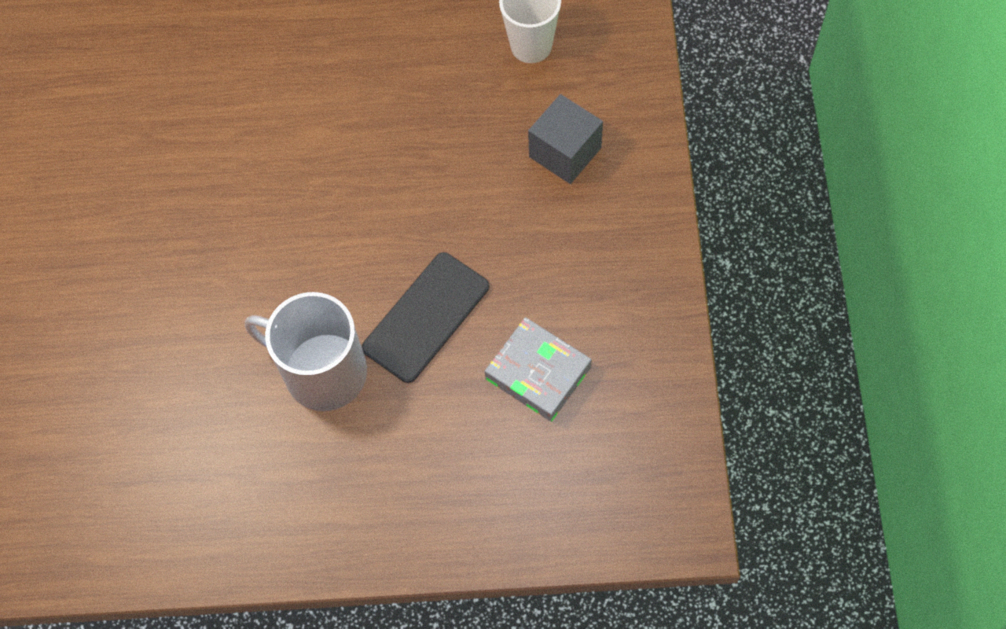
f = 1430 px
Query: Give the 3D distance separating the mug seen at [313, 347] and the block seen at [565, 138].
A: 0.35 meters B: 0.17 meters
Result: A
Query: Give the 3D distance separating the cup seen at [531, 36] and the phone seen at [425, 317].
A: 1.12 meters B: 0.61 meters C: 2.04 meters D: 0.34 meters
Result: D
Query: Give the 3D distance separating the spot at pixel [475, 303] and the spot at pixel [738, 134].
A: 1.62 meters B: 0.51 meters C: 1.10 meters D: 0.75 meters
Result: C
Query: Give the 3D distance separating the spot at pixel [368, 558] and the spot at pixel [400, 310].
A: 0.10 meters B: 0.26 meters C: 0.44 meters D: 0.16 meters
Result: B
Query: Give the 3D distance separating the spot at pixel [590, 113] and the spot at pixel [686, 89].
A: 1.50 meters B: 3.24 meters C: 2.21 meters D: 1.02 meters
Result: D
